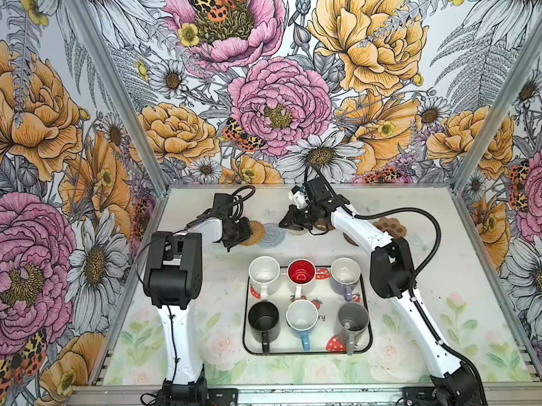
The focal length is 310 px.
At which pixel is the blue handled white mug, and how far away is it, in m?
(301, 315), 0.859 m
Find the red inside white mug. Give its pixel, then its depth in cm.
(301, 272), 96.5 cm
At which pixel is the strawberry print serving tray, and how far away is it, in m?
(320, 321), 0.892 m
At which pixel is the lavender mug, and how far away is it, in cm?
(345, 274), 96.6 cm
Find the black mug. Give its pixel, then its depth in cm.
(263, 319), 87.5 cm
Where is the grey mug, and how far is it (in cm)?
(352, 319), 86.0 cm
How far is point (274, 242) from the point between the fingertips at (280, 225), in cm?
6.5
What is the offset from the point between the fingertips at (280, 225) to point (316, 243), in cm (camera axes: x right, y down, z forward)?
12.3, 6.3, 1.6
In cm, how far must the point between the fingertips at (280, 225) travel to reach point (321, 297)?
27.9
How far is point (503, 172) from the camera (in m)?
1.020
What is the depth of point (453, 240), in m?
1.091
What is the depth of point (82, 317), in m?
0.814
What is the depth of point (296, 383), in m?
0.788
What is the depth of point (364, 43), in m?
0.889
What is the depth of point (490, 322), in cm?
90.0
